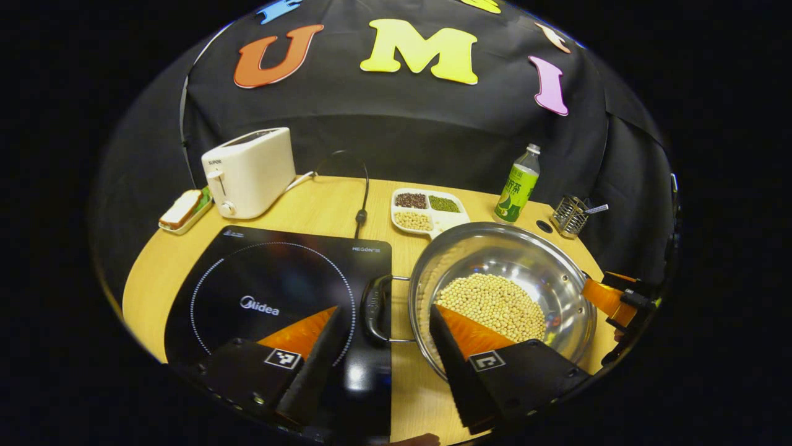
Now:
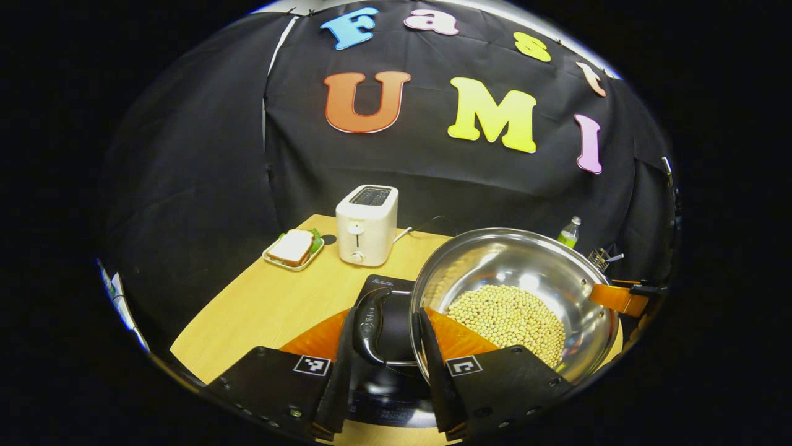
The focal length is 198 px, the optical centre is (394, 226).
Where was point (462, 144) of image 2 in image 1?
[380, 77]
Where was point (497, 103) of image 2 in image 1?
[425, 37]
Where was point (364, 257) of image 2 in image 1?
[234, 207]
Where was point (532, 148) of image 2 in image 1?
[473, 80]
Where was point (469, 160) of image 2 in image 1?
[391, 94]
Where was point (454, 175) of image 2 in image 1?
[369, 112]
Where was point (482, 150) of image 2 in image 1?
[407, 84]
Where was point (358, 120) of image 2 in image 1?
[263, 74]
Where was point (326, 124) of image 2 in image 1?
[233, 86]
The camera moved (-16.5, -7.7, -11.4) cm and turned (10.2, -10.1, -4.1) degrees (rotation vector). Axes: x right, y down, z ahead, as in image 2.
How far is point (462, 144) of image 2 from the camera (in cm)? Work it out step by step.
Same point in image 1: (380, 77)
Lens distortion: too large to triangulate
Depth by eye ≈ 58.8 cm
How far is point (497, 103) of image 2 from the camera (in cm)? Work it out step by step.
Same point in image 1: (425, 37)
Lens distortion: too large to triangulate
Depth by eye ≈ 49.6 cm
